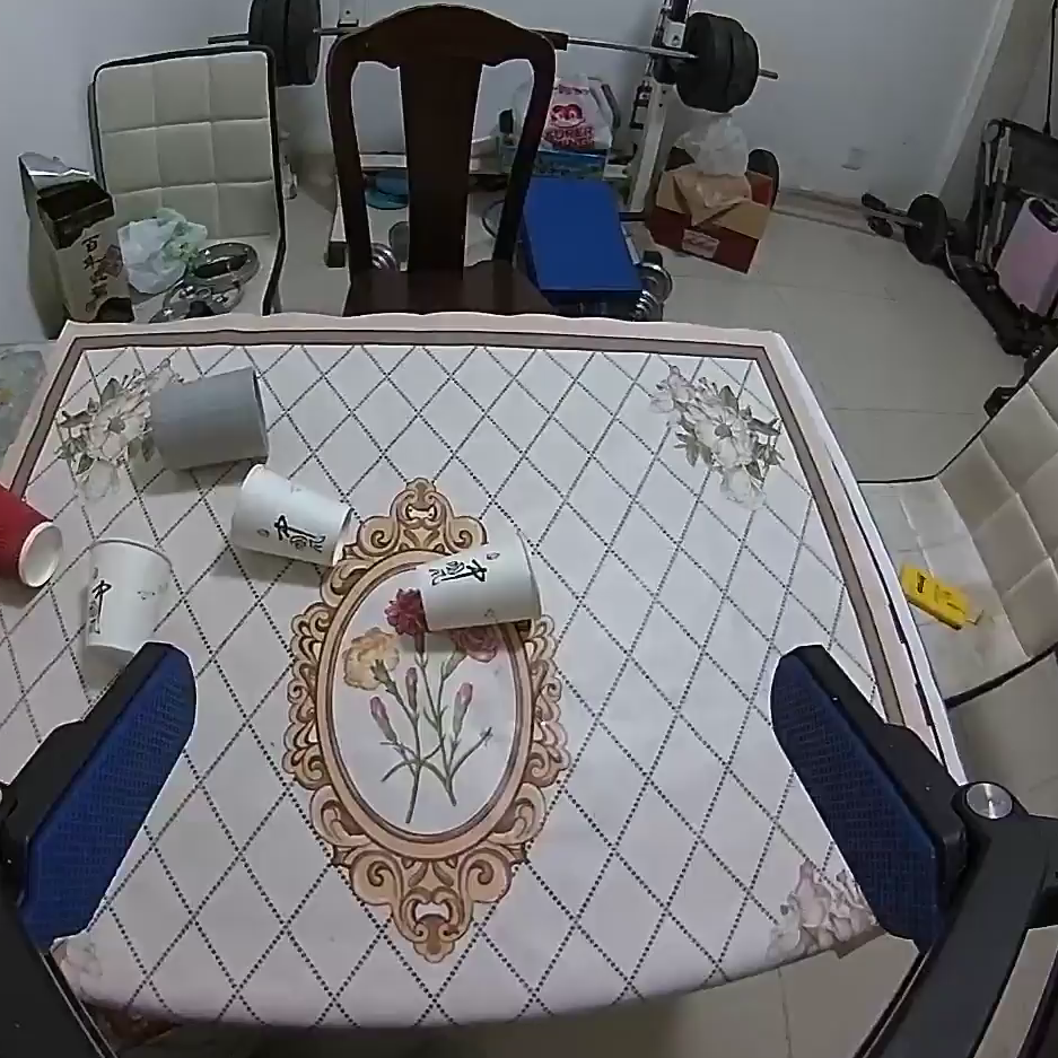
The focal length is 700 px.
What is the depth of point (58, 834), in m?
0.07
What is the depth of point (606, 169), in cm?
220.0
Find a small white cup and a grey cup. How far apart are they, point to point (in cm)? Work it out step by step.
Small white cup: pixel (489, 583), depth: about 51.9 cm
Grey cup: pixel (207, 420), depth: about 58.8 cm
Difference in the image plane: about 28.1 cm
Depth difference = 58.8 - 51.9 = 6.9 cm
Distance = sqrt(difference in the image plane^2 + depth difference^2) = sqrt(28.1^2 + 6.9^2) = 28.9 cm
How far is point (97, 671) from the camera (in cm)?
49.5
